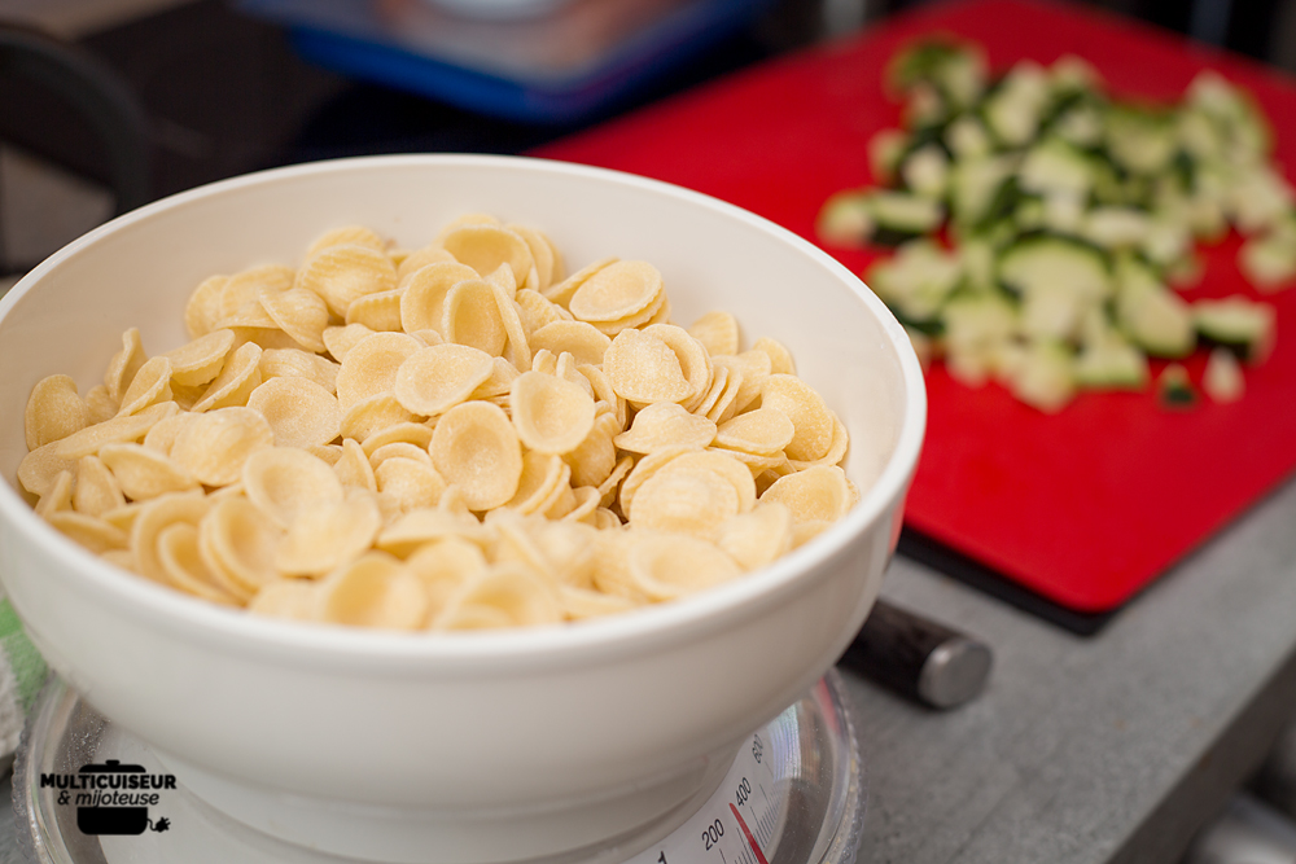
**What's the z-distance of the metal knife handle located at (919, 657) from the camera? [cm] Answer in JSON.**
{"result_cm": 39.8}

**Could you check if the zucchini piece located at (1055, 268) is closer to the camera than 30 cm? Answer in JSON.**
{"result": false}

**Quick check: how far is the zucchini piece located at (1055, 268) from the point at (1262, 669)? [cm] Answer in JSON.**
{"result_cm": 21.3}

